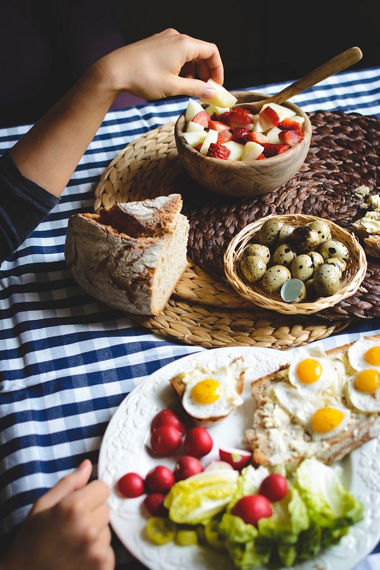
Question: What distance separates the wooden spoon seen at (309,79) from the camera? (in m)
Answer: approximately 1.059 m

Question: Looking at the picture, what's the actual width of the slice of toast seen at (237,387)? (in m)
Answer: approximately 0.075 m

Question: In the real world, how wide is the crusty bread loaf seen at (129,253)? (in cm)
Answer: approximately 14.3 cm

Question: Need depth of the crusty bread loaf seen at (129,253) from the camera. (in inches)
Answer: approximately 35.7 in

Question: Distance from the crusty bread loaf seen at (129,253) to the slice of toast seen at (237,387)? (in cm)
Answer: approximately 19.8 cm

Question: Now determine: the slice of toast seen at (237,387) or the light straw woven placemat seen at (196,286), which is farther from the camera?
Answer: the light straw woven placemat

